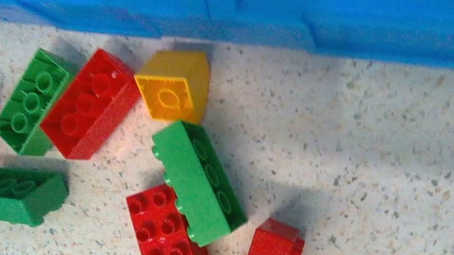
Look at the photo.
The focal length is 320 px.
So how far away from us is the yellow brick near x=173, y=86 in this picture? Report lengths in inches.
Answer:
7.1 in
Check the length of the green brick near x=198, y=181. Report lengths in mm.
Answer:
62 mm
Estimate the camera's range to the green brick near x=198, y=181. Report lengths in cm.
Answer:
16.2 cm
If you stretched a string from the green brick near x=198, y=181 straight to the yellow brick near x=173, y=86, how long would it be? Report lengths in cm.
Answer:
5.7 cm
